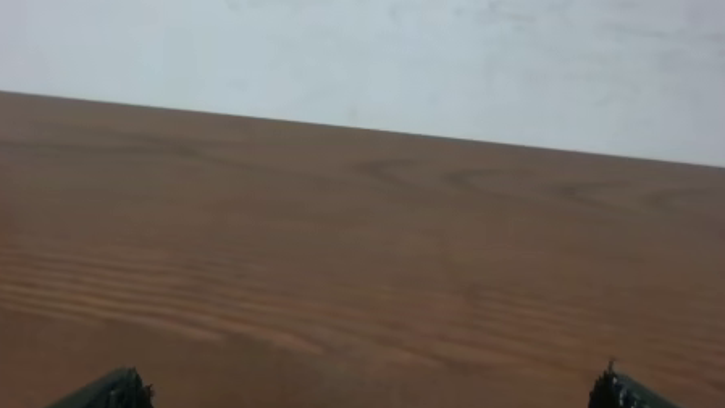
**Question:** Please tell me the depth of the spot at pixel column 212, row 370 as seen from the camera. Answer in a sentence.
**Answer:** I'd estimate 30.3 centimeters.

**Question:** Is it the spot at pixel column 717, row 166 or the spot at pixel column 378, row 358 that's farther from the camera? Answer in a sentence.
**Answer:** My answer is the spot at pixel column 717, row 166.

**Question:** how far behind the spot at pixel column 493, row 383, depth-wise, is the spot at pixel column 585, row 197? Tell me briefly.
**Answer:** Around 20.1 centimeters deeper.

